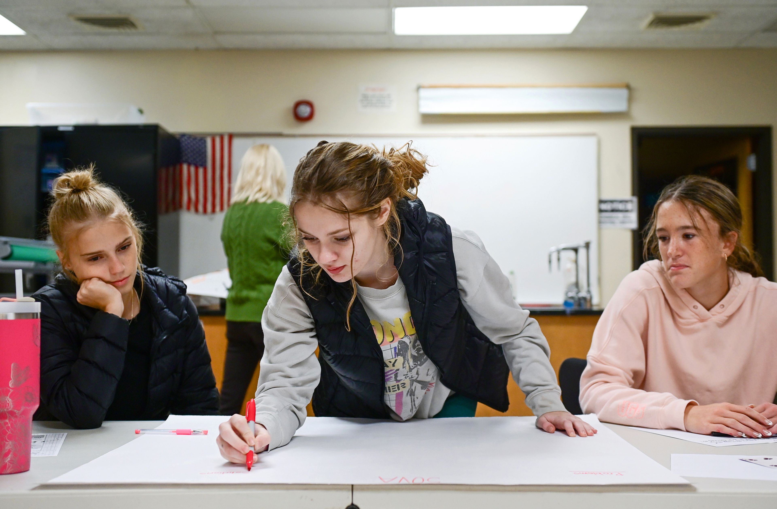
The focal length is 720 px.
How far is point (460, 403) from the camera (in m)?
1.74
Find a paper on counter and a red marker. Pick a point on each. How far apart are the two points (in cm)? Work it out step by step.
Paper on counter: at (385, 457), depth: about 125.5 cm
Red marker: at (252, 426), depth: about 124.6 cm
Gap in the image plane: about 23.6 cm
Depth gap = 125.5 - 124.6 = 0.9 cm
Distance = sqrt(gap in the image plane^2 + depth gap^2) = sqrt(23.6^2 + 0.9^2) = 23.6 cm
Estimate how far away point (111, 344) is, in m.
1.58
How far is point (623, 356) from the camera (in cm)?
173.9
